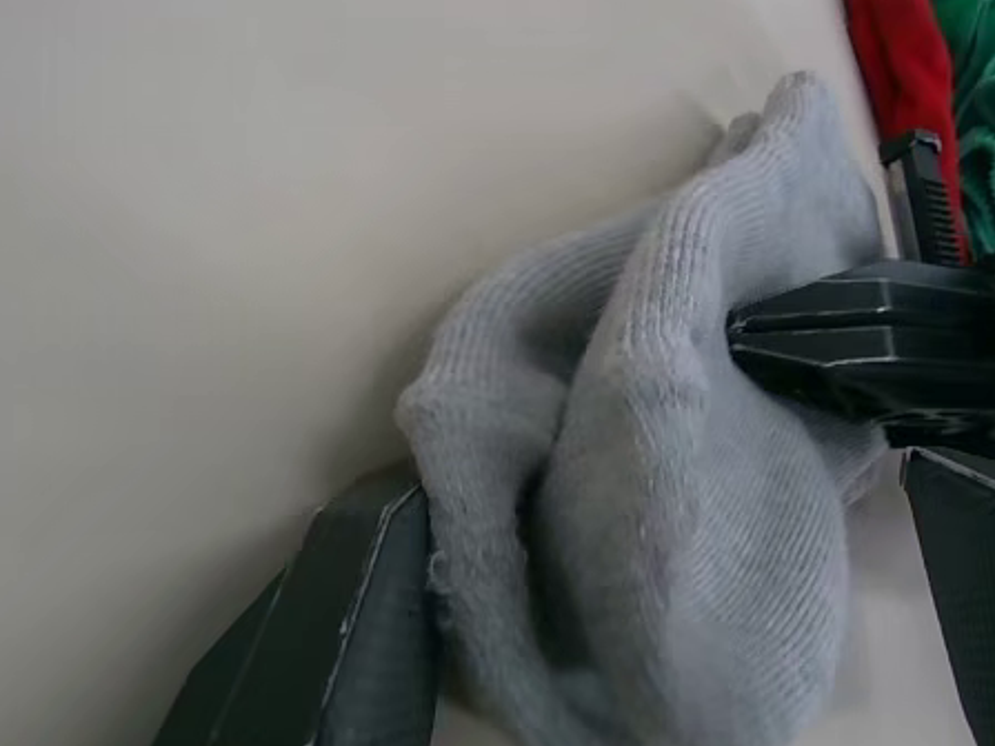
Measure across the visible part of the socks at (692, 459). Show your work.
Actual size ≈ 6.0 cm
Edges: (549, 242), (834, 674)
Size in pixels = √((834 − 549)² + (674 − 242)²) = 518 px
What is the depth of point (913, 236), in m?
0.253
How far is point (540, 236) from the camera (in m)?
0.124
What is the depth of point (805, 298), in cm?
15.1
